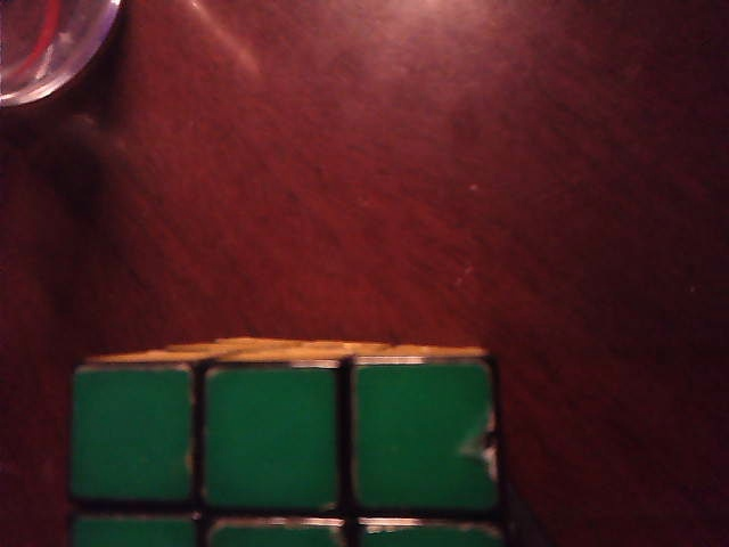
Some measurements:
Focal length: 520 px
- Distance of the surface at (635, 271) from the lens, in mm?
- ~114 mm.
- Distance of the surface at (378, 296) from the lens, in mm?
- ~126 mm.
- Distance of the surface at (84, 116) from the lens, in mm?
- ~150 mm.
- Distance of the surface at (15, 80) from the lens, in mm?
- ~144 mm.
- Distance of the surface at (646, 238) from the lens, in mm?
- ~114 mm.
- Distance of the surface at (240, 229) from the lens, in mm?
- ~136 mm.
